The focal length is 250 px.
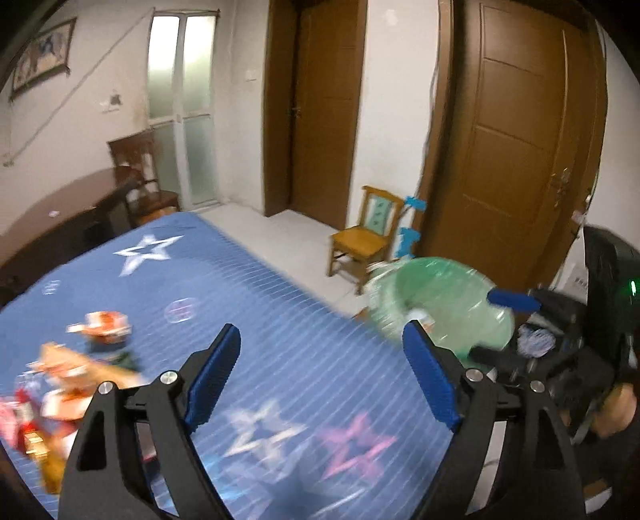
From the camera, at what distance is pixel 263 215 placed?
2.259 m

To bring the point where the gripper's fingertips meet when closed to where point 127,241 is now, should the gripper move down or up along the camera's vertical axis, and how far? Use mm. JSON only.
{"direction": "up", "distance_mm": 94}

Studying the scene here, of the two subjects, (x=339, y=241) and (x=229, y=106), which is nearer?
(x=339, y=241)

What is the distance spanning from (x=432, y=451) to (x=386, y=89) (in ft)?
4.849

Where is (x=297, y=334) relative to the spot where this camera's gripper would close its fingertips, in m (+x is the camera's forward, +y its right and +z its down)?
(0.162, -0.031, 0.048)

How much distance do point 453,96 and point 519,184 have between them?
61.0 cm

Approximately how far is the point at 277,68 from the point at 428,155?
146.9 cm

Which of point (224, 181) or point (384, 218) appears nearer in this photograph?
point (384, 218)

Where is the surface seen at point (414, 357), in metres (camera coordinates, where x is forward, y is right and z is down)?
(0.097, 0.039, 0.040)

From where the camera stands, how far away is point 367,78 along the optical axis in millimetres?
1095

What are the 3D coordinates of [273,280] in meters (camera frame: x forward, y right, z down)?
(0.372, -0.078, 0.021)

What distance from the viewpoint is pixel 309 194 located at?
7.214 ft

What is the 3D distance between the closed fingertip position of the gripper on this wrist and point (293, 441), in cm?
14.3

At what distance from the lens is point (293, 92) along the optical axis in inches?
69.67

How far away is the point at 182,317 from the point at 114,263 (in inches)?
10.17

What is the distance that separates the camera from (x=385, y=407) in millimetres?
219

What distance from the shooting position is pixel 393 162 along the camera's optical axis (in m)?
1.266

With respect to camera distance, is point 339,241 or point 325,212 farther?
point 325,212

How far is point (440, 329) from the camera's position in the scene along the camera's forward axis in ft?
1.546

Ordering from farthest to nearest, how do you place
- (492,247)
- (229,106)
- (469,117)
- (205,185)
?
(205,185)
(229,106)
(492,247)
(469,117)

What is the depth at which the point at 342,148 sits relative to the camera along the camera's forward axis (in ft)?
5.706

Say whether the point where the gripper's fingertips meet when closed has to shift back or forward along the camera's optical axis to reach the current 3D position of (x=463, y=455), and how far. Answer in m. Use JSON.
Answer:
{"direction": "back", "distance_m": 0.091}

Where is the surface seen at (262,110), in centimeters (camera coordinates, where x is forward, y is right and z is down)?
(171.1, -51.2, -129.8)

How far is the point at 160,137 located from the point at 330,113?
60.36 inches

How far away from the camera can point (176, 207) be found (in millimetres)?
1595

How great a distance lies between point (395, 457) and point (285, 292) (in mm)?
259

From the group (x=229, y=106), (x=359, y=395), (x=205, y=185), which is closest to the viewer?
(x=359, y=395)
